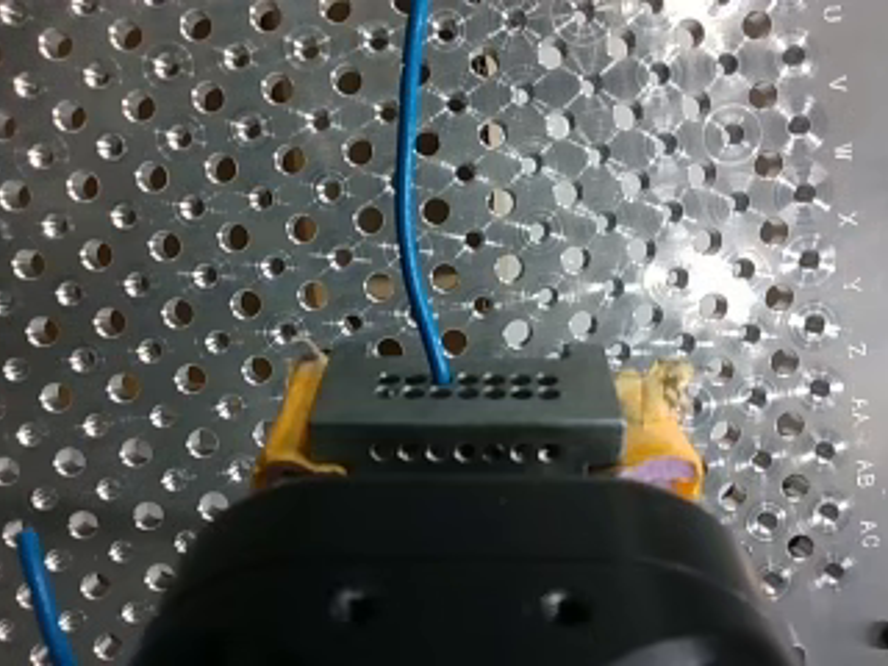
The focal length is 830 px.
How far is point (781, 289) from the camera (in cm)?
27.4
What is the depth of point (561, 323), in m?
0.271
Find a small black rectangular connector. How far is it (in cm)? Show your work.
Pixel: (525, 414)
Edge pixels: (314, 409), (620, 409)
Size in pixels = 620 - 314 = 306 px
True size ≈ 4.1 cm
Distance = focal length · true size / size in pixels = 830 · 4.1 / 306 = 11.1 cm
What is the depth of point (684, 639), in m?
0.070
